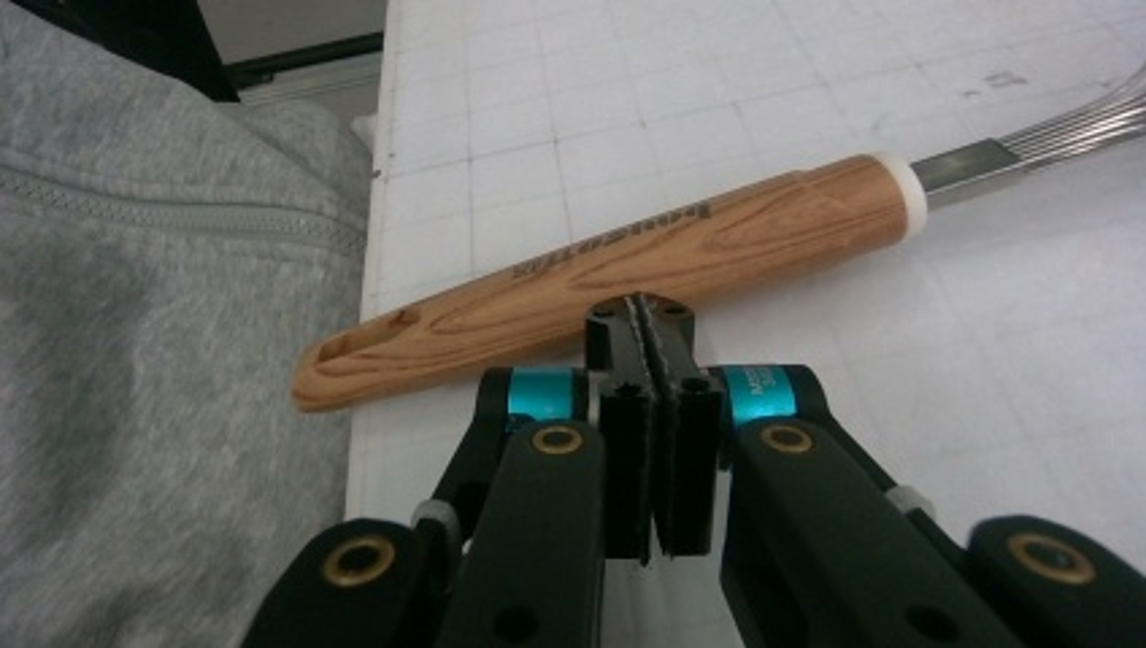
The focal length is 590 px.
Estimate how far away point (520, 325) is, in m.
0.10
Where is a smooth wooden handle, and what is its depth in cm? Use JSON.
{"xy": [806, 220], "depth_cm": 10.9}
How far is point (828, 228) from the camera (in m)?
0.11
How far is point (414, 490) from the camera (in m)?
0.11
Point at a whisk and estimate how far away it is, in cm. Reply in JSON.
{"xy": [979, 168], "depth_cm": 11.6}
